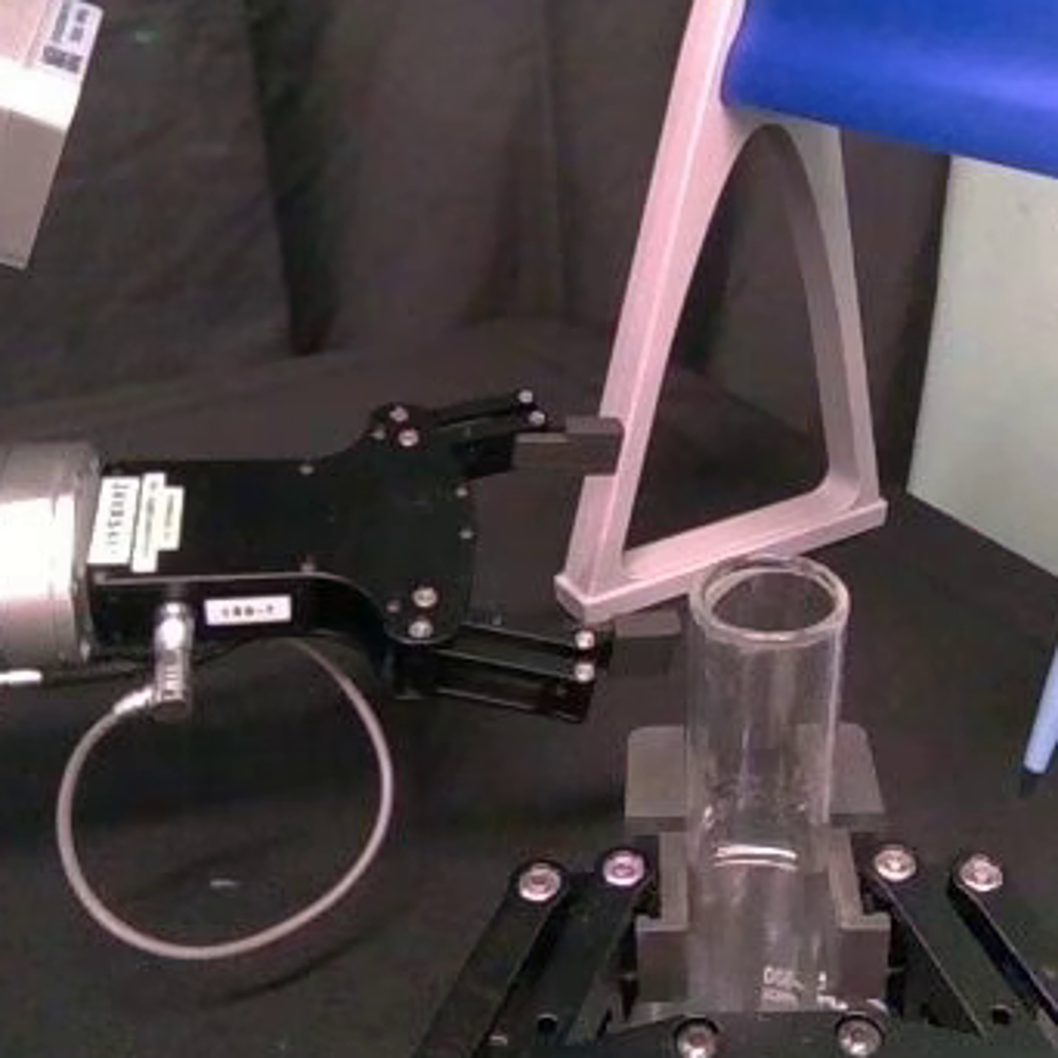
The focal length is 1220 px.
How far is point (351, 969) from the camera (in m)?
0.342
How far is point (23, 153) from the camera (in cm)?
21.9
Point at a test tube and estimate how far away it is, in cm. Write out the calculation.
Location: (784, 932)
Edge pixels: (687, 782), (829, 786)
Size in the image = √((829 − 687)² + (786 − 782)²) = 142 px
Actual size ≈ 1.6 cm
Depth = focal length × actual size / size in the image = 1220 × 1.6 / 142 = 13.7 cm
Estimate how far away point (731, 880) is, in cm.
13.9
